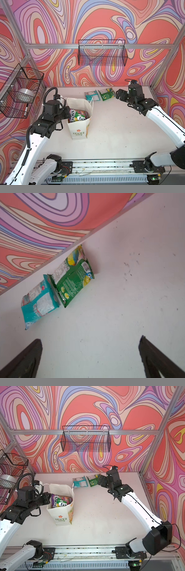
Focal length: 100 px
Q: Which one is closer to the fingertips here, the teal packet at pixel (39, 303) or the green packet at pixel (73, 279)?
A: The green packet.
